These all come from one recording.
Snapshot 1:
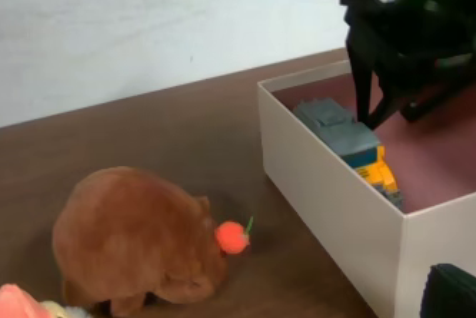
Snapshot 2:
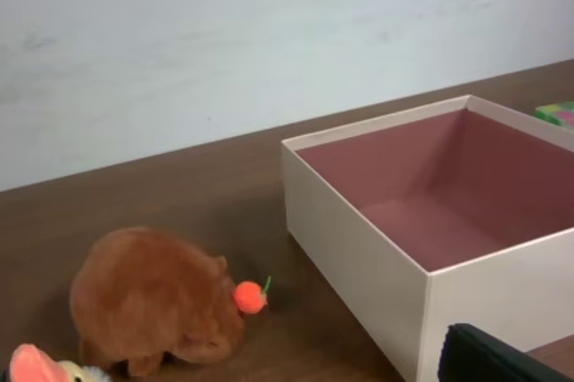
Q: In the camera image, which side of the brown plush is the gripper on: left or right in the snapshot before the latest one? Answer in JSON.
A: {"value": "right"}
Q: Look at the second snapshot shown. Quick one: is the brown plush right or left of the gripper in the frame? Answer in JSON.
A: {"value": "left"}
